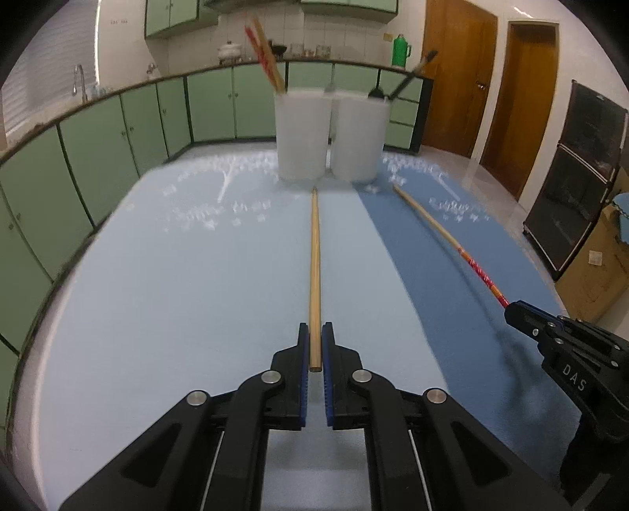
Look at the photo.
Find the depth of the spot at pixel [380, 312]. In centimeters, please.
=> 17.7cm
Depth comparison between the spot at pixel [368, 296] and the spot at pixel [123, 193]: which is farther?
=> The spot at pixel [123, 193]
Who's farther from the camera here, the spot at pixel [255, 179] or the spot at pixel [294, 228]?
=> The spot at pixel [255, 179]
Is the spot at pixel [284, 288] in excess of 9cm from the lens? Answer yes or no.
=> Yes
